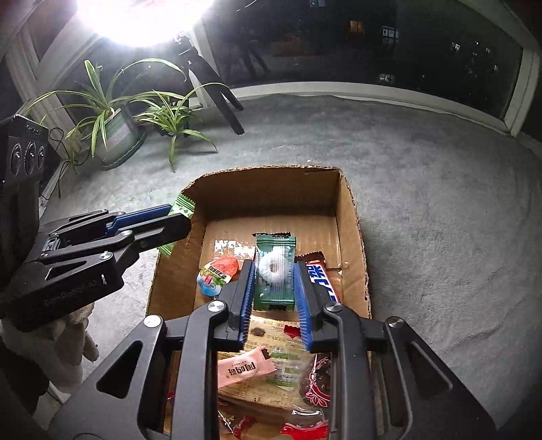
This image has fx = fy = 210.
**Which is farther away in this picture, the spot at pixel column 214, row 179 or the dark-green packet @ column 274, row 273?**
the spot at pixel column 214, row 179

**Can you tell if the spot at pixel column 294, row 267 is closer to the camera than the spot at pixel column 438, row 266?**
yes

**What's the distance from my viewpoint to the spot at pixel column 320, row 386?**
approx. 92 millimetres

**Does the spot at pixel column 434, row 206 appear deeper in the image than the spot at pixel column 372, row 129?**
no

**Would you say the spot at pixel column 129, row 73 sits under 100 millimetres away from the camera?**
no

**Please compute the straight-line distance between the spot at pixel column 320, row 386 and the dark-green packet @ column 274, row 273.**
approx. 80 millimetres

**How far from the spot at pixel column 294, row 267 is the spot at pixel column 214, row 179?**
approx. 142 millimetres

